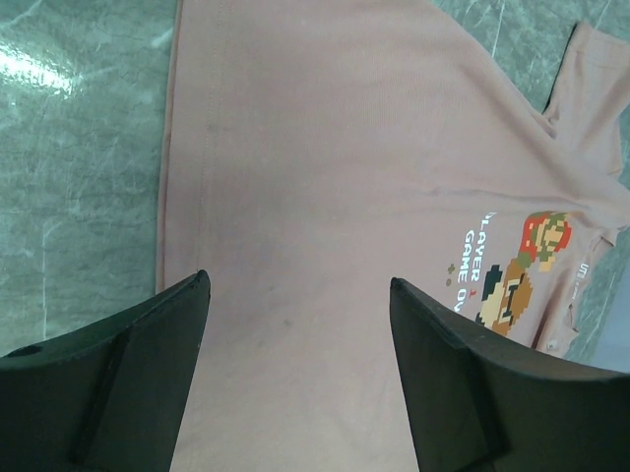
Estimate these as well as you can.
How much more forward travel do the fingers need to be level with the cloth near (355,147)?
roughly 149 mm
Left or right: which way must the jaws travel to line up with the cloth?
right
